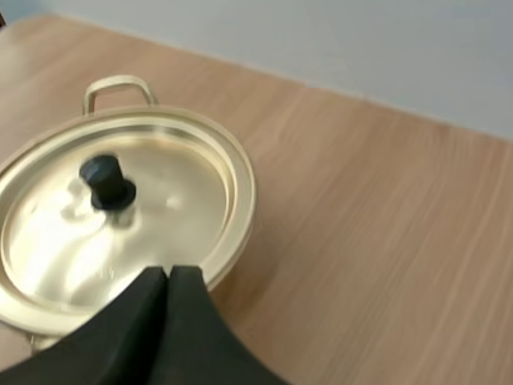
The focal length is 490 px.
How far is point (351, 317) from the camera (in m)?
0.294
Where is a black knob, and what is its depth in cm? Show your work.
Pixel: (114, 192)
Edges: (94, 157), (120, 209)
Size in the image = √((120 - 94)² + (209 - 157)²) = 58 px
Real size ≈ 3.3 cm
Distance from the camera = focal length × real size / size in the image = 490 × 3.3 / 58 = 27.9 cm
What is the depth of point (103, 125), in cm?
34.0
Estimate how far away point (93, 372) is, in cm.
6.4
